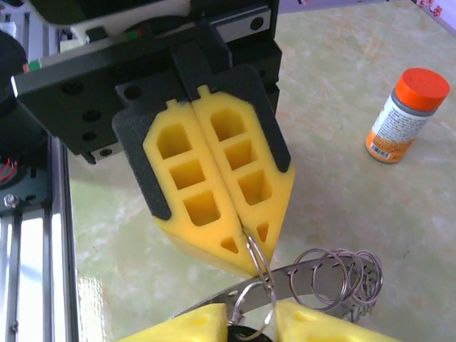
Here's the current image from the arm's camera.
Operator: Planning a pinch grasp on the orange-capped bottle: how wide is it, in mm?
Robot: 48
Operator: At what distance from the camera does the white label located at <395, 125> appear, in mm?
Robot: 359
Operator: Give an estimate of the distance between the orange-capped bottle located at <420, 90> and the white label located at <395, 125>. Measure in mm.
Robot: 46
